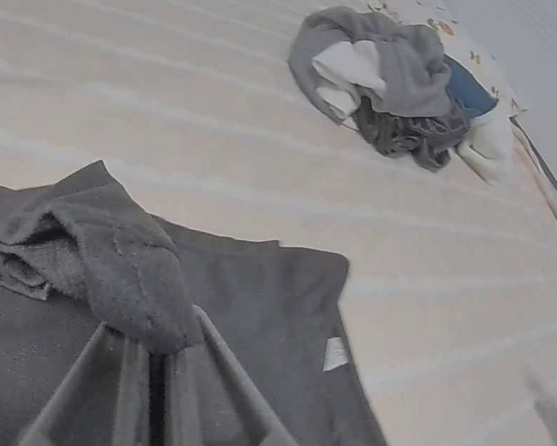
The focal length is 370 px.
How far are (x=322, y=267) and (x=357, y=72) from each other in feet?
0.829

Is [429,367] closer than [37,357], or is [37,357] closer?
[37,357]

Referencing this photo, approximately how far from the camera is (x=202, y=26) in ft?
1.379

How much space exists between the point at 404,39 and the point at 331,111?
0.574 feet

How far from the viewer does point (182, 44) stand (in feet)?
1.223

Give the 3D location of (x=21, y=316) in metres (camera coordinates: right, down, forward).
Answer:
(-0.114, 0.051, 0.147)

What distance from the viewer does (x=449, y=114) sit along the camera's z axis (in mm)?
513

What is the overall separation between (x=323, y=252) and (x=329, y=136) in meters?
0.174

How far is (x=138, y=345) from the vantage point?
77 mm

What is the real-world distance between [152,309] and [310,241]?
253 millimetres

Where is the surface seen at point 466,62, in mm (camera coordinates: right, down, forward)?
(491, -360, 858)

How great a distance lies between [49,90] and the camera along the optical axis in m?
0.240

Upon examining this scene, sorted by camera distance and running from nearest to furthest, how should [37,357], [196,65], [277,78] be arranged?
1. [37,357]
2. [196,65]
3. [277,78]

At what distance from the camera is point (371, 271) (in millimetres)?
354

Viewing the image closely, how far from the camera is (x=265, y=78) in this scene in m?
0.426

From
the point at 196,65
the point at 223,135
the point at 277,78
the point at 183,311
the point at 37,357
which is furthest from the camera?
the point at 277,78

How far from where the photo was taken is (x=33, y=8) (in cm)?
26.9

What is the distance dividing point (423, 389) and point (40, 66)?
427 mm

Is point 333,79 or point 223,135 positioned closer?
point 223,135

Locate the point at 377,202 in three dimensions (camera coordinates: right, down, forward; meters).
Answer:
(0.108, -0.019, 0.416)

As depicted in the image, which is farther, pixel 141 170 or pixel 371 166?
pixel 371 166

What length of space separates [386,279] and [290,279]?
123mm

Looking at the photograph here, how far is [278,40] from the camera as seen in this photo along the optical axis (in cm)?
51.0
